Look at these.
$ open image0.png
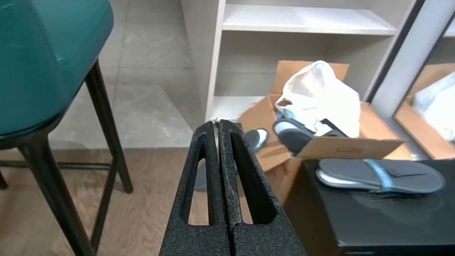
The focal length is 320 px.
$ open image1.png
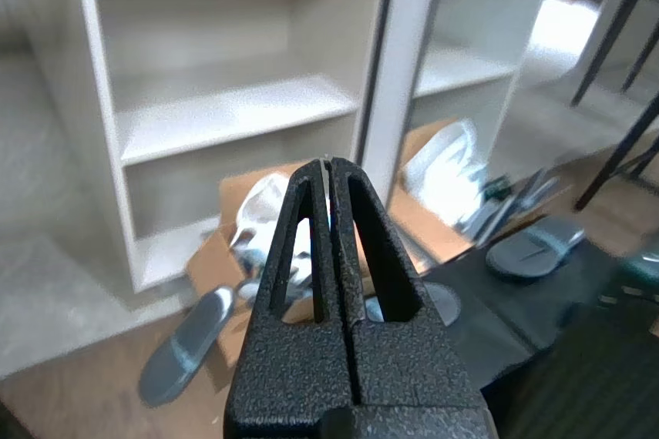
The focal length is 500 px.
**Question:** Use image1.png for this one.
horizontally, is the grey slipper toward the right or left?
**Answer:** left

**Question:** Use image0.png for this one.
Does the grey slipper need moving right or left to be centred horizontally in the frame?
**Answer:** left

